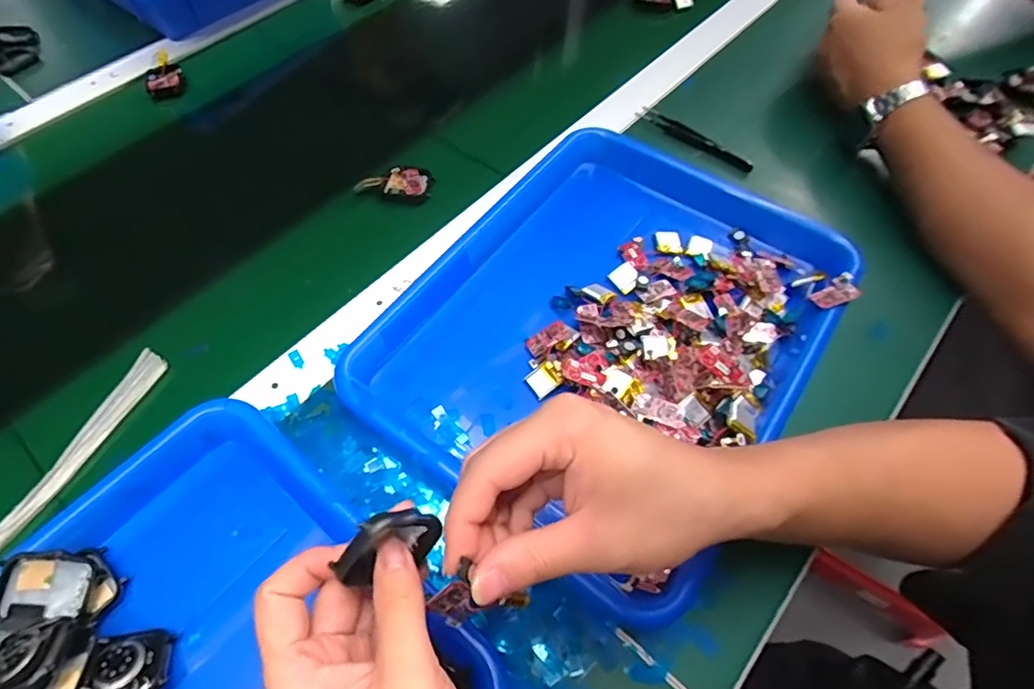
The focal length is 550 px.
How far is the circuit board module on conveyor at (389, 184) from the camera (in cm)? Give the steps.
Opposite edges: (355, 184), (429, 195)
True span parallel to the image plane ≈ 6.7 cm
Span in the image = √((429 - 355)² + (195 - 184)²) = 75 px
Depth = focal length × true span / span in the image = 550 × 6.7 / 75 = 49.1 cm
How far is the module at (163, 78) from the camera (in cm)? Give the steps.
Opposite edges: (162, 49), (162, 100)
True span parallel to the image plane ≈ 5.4 cm
Span in the image = 100 - 49 = 51 px
Depth = focal length × true span / span in the image = 550 × 5.4 / 51 = 58.2 cm
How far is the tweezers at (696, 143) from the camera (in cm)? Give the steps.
Opposite edges: (641, 112), (753, 168)
True span parallel to the image plane ≈ 11.9 cm
Span in the image = √((753 - 641)² + (168 - 112)²) = 125 px
Depth = focal length × true span / span in the image = 550 × 11.9 / 125 = 52.4 cm
